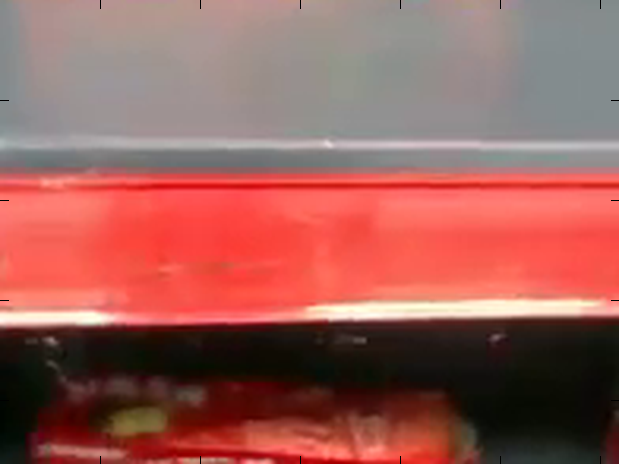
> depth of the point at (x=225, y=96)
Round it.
31cm.
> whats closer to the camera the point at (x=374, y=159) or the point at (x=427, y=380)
The point at (x=374, y=159).
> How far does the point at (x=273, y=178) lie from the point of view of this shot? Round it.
29cm.
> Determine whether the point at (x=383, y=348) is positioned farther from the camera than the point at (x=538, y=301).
Yep.
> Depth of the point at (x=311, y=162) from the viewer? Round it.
29cm.
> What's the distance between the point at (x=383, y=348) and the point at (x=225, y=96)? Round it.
44cm.
